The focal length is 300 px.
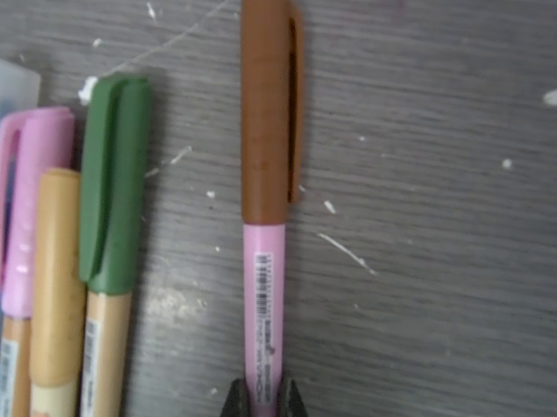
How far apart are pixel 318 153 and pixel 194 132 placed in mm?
38

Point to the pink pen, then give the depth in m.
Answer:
(265, 314), 0.082 m

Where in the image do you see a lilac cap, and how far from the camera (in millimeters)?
[33, 202], 81 millimeters

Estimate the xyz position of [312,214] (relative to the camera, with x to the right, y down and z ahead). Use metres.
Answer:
(0.010, 0.002, 0.092)

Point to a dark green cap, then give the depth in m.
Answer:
[113,174], 0.078 m

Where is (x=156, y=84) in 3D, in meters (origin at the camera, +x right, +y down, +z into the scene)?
(-0.037, -0.034, 0.089)

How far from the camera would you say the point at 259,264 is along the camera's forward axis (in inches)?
3.17

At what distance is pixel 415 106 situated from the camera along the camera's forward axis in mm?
89

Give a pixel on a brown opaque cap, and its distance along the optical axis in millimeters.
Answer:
[267,97], 77 millimeters

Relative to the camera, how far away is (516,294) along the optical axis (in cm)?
9.3

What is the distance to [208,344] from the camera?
0.095 meters

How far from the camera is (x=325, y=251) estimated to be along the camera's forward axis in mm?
92

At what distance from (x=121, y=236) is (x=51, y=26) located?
6.3 cm

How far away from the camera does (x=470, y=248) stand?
92mm

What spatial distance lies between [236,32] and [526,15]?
0.262 feet

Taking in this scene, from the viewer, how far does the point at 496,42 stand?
0.088 metres

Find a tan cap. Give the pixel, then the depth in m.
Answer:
(55, 276), 0.080 m

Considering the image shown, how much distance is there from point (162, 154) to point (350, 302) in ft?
0.238

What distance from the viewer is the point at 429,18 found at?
0.286ft
